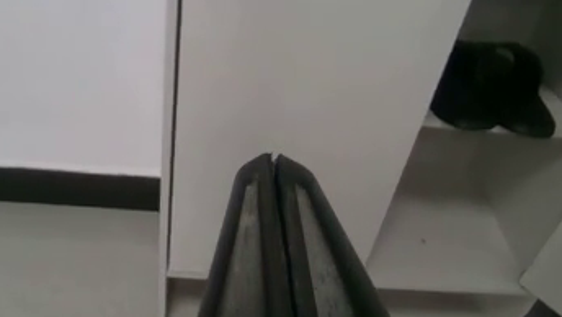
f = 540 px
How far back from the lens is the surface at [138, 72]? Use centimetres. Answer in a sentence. The surface at [138, 72] sits 71.3 cm from the camera.
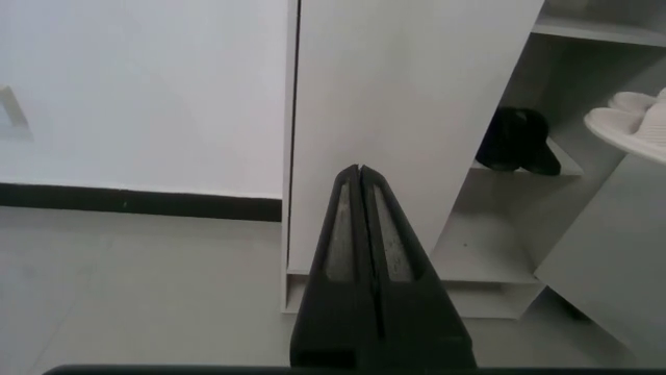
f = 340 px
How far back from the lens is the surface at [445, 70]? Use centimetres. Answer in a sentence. The surface at [445, 70] sits 34.6 cm from the camera.
